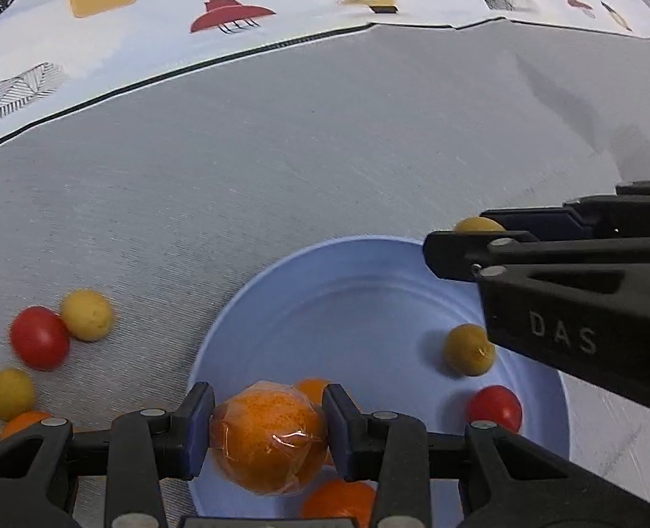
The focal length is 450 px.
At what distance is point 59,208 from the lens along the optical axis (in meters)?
0.238

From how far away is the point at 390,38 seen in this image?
14.82 inches

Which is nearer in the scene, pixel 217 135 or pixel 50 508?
pixel 50 508

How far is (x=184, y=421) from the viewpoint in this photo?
102 millimetres

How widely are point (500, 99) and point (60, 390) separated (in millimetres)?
402

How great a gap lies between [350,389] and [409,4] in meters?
0.389

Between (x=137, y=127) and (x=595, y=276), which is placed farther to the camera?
(x=137, y=127)

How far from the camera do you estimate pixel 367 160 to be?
29.9cm

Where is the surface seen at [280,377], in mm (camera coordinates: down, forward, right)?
(55, 214, -21)

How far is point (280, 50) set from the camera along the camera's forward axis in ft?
1.114

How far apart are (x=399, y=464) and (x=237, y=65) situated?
31.8cm

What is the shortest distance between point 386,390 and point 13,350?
7.77 inches

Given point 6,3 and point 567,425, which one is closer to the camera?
point 567,425

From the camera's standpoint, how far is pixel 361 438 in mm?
101

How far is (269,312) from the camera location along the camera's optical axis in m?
0.219

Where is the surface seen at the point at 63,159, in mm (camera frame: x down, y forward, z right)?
(-70, 253, -167)

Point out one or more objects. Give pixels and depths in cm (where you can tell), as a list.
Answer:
- blue plate [344, 298]: 23.8 cm
- yellow fruit [478, 225]
- gray cloth [223, 195]: 26.4 cm
- yellow ball [469, 350]: 22.2 cm
- orange [268, 444]: 11.8 cm
- red tomato [496, 408]: 20.5 cm

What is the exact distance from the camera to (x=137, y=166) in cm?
26.2
